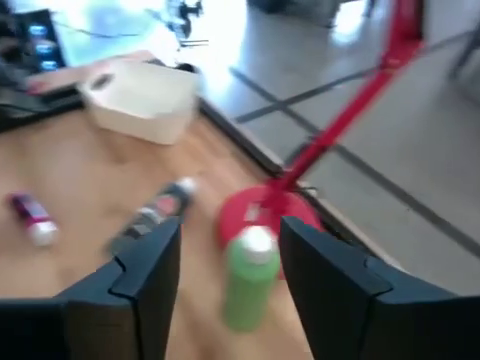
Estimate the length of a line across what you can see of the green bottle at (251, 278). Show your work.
Physical span ≈ 4.4 cm
Edge pixels: (228, 277), (276, 280)
Apparent span = √((276 − 228)² + (280 − 277)²) = 48 px
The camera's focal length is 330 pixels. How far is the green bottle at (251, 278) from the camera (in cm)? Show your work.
Distance = focal length × physical span ÷ apparent span = 330 × 4.4 ÷ 48 = 30.3 cm
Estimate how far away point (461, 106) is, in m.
2.17
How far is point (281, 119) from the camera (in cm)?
204.9
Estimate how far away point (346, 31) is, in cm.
297.7
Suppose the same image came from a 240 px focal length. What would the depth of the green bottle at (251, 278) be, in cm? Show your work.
Distance = focal length × physical span ÷ apparent span = 240 × 4.4 ÷ 48 = 22.0 cm
